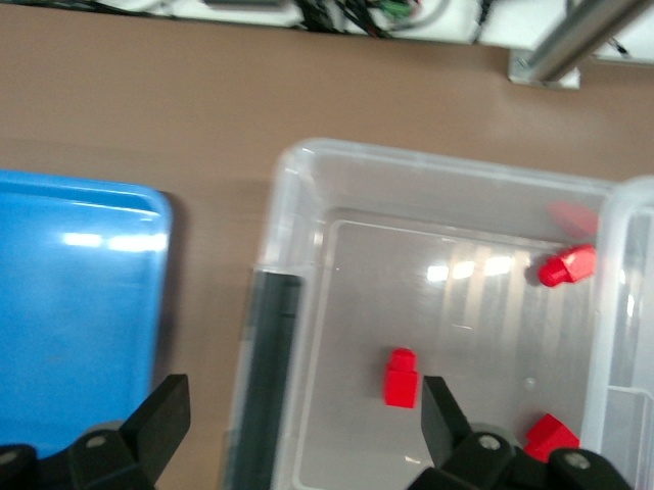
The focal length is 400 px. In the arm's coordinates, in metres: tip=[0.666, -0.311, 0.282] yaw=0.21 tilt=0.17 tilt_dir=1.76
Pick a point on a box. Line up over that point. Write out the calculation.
Box: at (393, 249)
Where the gripper would land: (321, 324)
Gap right in the picture ≈ 0.084 m
Gap up in the picture ≈ 0.083 m
Picture right, in the arm's axes = (cos(yaw), sin(yaw)) = (cos(0.21), sin(0.21)) = (0.978, 0.208)
Picture up, in the arm's axes = (-sin(yaw), cos(yaw)) = (-0.208, 0.978)
Move = gap right * picture right + gap up * picture up = 0.084 * (0.978, 0.208) + 0.083 * (-0.208, 0.978) = (0.065, 0.099) m
Goal = tip + move = (0.666, -0.311) + (0.065, 0.099) = (0.731, -0.212) m
Length of the move = sqrt(0.065^2 + 0.099^2) = 0.118 m
Lined up before the move (within 0.02 m)? 0.118 >= 0.02, so no
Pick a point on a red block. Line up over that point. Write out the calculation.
Red block: at (401, 380)
Where the gripper would land: (321, 324)
Gap right in the picture ≈ 0.083 m
Gap up in the picture ≈ -0.056 m
Picture right, in the arm's axes = (cos(yaw), sin(yaw)) = (cos(0.21), sin(0.21)) = (0.978, 0.208)
Picture up, in the arm's axes = (-sin(yaw), cos(yaw)) = (-0.208, 0.978)
Move = gap right * picture right + gap up * picture up = 0.083 * (0.978, 0.208) + (-0.056) * (-0.208, 0.978) = (0.093, -0.038) m
Goal = tip + move = (0.666, -0.311) + (0.093, -0.038) = (0.759, -0.349) m
Length of the move = sqrt(0.093^2 + (-0.038)^2) = 0.100 m
Lined up before the move (within 0.02 m)? 0.100 >= 0.02, so no
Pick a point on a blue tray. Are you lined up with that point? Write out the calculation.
Blue tray: at (85, 242)
Where the gripper would land: (321, 324)
Gap right in the picture ≈ -0.272 m
Gap up in the picture ≈ 0.099 m
Picture right, in the arm's axes = (cos(yaw), sin(yaw)) = (cos(0.21), sin(0.21)) = (0.978, 0.208)
Picture up, in the arm's axes = (-sin(yaw), cos(yaw)) = (-0.208, 0.978)
Move = gap right * picture right + gap up * picture up = -0.272 * (0.978, 0.208) + 0.099 * (-0.208, 0.978) = (-0.287, 0.040) m
Goal = tip + move = (0.666, -0.311) + (-0.287, 0.040) = (0.379, -0.271) m
Length of the move = sqrt((-0.287)^2 + 0.040^2) = 0.290 m
Lined up (within 0.02 m)? 0.290 >= 0.02, so no
